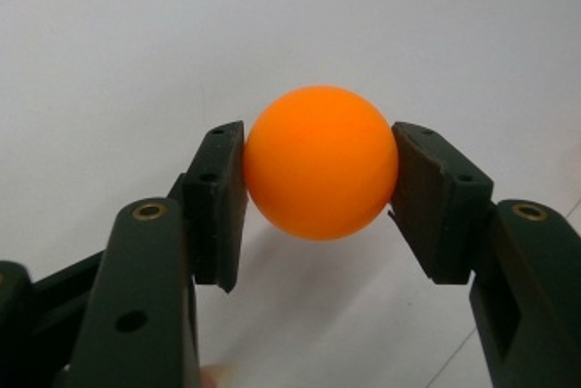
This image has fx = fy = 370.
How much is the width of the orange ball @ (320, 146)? 4.2 centimetres
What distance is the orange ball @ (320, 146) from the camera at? 9.3 centimetres
